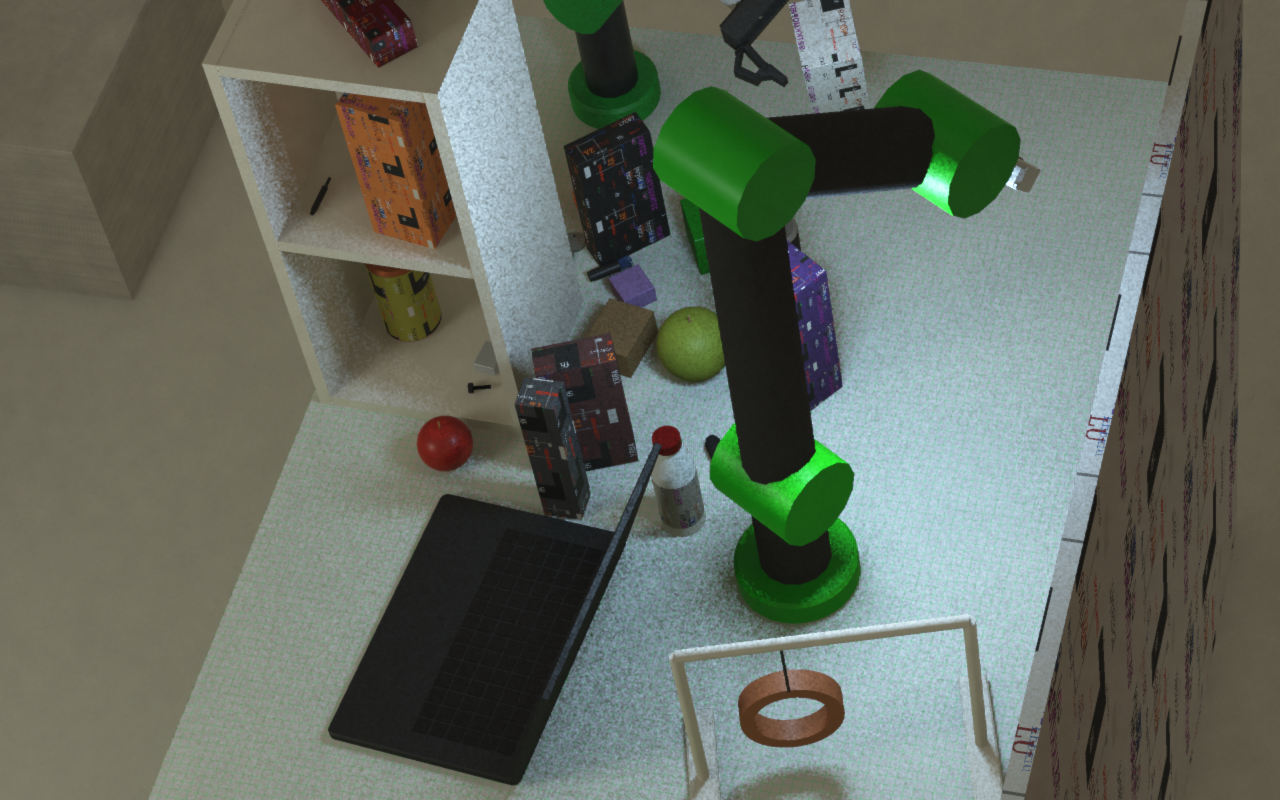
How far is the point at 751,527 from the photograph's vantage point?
342.2 centimetres

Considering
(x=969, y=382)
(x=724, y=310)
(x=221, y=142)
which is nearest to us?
(x=724, y=310)

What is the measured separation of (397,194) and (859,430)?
575mm

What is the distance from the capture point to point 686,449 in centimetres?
339.4

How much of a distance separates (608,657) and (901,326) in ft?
1.711

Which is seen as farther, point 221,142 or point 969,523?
point 221,142

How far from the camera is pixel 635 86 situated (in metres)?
3.834

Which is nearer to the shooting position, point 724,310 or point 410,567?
point 724,310

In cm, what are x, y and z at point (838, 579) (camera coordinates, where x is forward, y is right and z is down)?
(336.6, 20.5, 18.5)

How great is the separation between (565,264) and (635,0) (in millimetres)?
1712

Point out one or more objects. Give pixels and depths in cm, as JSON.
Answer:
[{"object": "box", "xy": [592, 397], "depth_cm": 344.2}]

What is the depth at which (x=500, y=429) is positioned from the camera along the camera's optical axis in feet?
11.767

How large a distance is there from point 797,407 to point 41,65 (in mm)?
2055

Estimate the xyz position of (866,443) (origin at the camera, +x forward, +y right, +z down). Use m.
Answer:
(3.512, 0.244, 0.047)

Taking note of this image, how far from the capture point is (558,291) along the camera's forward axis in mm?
3599

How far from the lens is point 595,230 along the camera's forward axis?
3664 millimetres

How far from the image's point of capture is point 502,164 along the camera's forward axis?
3.359 m

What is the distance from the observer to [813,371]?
350.5 cm
